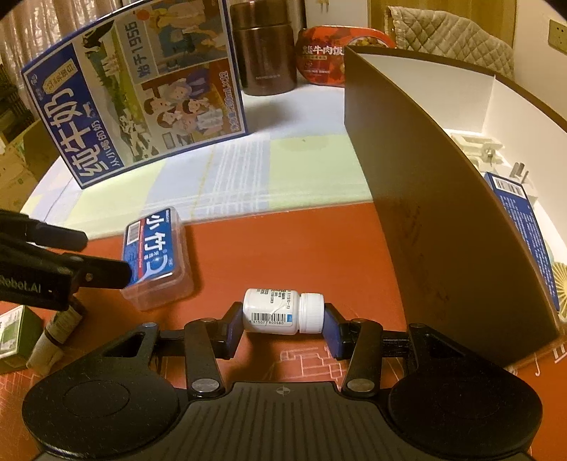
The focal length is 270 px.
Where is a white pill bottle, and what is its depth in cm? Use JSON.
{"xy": [268, 311], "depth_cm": 12.9}
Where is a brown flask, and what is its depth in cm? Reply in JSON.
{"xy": [262, 31], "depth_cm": 34.6}
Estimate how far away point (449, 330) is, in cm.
10.3
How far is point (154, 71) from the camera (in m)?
0.23
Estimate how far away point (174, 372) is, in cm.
14.8
